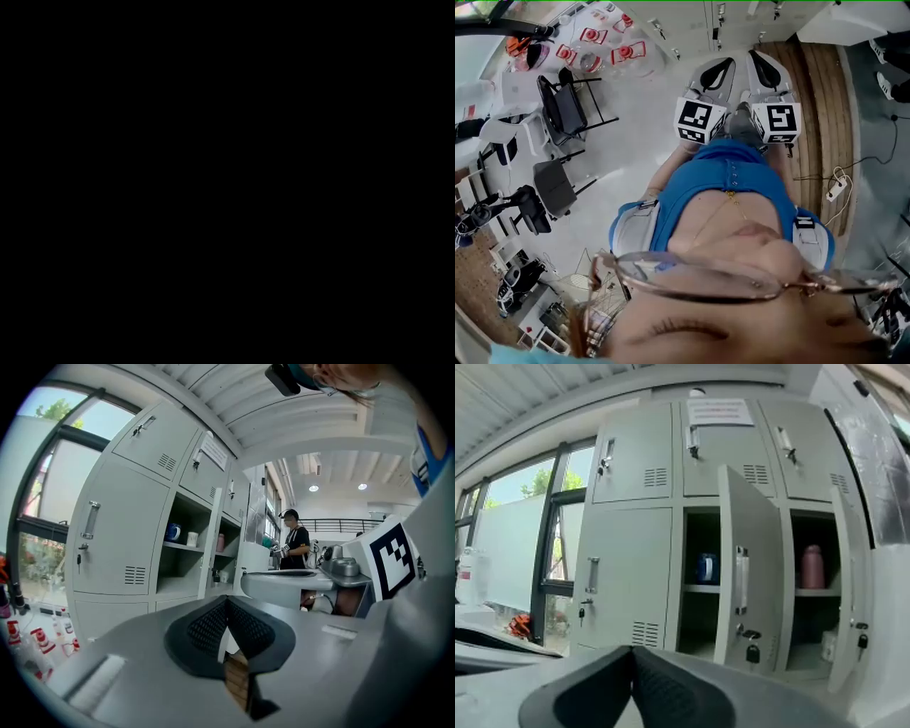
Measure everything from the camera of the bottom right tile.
The 3D distance between the blue mug seen at (709, 567) and pixel (631, 500) comes to 12 in.
In this photo, of pixel (533, 472) and the blue mug seen at (709, 567), the one closer to the camera is the blue mug seen at (709, 567).
The camera sees pixel (503, 567) at a depth of 53 in.
The depth of pixel (631, 500) exceeds that of pixel (500, 654) by 18 in.
Pixel (574, 428) appears at a camera distance of 55 in.
The camera's distance to pixel (526, 645) comes out to 3 in.
